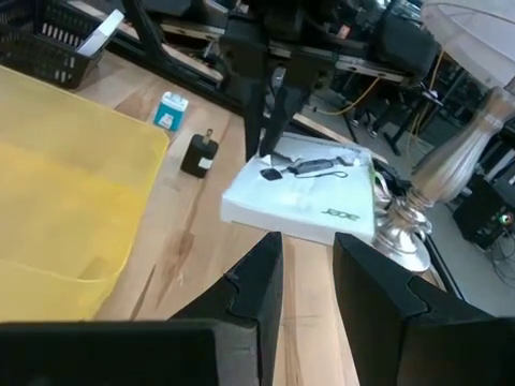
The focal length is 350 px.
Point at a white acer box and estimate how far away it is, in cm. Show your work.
Position in the image: (298, 193)
Edge pixels: (238, 176), (373, 200)
Apparent size = sqrt((373 - 238)^2 + (200 - 176)^2) = 137 px
Actual size ≈ 8.2 cm
Distance = focal length * actual size / apparent size = 350 * 8.2 / 137 = 20.9 cm
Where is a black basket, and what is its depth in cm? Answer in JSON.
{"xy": [24, 41], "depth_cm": 37.9}
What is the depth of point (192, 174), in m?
0.411
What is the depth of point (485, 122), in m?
0.378
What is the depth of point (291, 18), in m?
0.211
